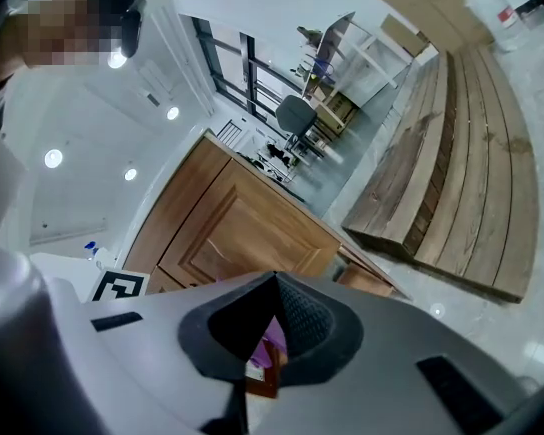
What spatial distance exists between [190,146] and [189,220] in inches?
5.57

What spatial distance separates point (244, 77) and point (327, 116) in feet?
10.357

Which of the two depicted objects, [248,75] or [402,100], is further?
[248,75]

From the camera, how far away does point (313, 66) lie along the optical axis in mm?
1033

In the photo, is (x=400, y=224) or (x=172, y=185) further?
(x=400, y=224)

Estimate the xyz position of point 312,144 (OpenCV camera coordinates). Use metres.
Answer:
(0.569, -1.021, 1.921)

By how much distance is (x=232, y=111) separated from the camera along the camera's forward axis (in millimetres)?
4900

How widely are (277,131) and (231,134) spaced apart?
1787mm

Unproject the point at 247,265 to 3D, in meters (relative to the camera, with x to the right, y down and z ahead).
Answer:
(-0.049, 0.096, 0.296)

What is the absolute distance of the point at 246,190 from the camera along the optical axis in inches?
10.71

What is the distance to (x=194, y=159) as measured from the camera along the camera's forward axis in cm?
26.0

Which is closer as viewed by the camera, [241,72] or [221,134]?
[241,72]

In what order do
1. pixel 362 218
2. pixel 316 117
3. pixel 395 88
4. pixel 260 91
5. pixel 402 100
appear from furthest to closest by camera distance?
1. pixel 260 91
2. pixel 316 117
3. pixel 395 88
4. pixel 402 100
5. pixel 362 218

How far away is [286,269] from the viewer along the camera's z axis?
0.992 feet

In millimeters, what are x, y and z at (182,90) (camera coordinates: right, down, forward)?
(-3189, -4296, 3729)

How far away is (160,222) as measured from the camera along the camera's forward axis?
0.268m

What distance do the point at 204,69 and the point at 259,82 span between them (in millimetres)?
2284

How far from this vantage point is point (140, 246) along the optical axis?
27.0 cm

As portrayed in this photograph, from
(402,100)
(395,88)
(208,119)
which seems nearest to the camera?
(402,100)

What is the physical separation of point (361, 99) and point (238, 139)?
4625mm

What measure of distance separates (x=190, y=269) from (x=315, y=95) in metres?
2.361

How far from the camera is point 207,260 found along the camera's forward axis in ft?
0.950

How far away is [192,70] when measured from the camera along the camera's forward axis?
318.8 centimetres
